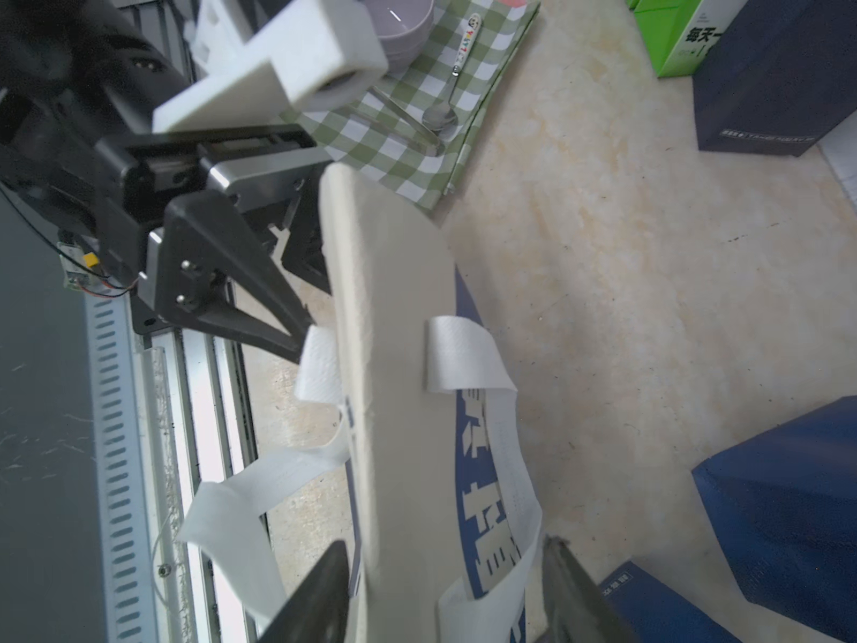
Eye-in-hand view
Input: Is the bag at (x=835, y=501) on the gripper's right or left side?
Output: right
Input: What's the left-right and up-down distance between where the gripper is pointing and the spoon at (x=439, y=117)? Report lengths in centimeters.
Output: 1.4 to the left, then 11.8 up
Input: Forward distance along the gripper's axis, fingertips to the bag at (x=835, y=501)? Report lengths in centimeters. Digits only.
Output: 9.8
